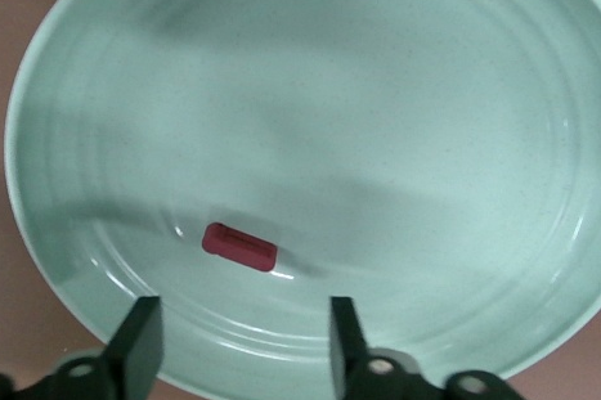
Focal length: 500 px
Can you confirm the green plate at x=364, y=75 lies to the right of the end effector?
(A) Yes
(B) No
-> A
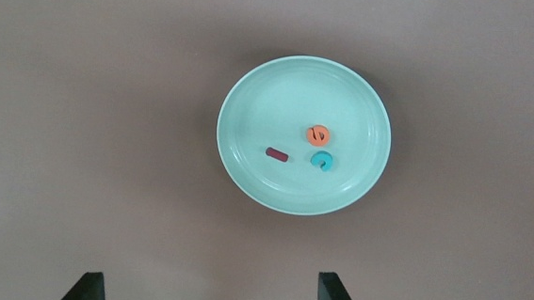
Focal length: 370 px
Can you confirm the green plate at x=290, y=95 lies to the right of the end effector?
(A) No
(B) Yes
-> B
